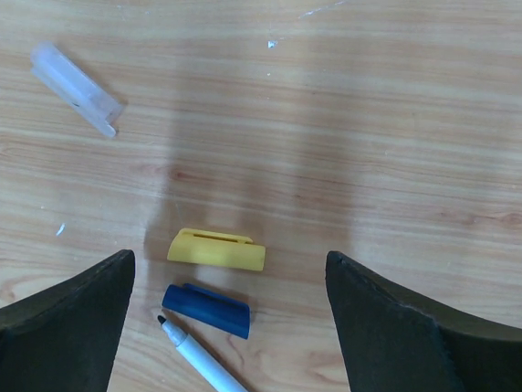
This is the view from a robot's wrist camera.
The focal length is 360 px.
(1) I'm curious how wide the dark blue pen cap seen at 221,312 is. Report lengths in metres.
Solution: I'd say 0.013 m.
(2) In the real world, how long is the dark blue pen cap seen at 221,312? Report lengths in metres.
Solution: Somewhere around 0.040 m.
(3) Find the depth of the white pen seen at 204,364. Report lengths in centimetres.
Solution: Its depth is about 16.6 cm.
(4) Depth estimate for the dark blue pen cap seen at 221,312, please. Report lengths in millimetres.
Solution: Roughly 159 mm from the viewpoint.
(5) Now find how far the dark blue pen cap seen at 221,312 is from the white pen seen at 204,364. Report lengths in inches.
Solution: It's about 1.1 in.
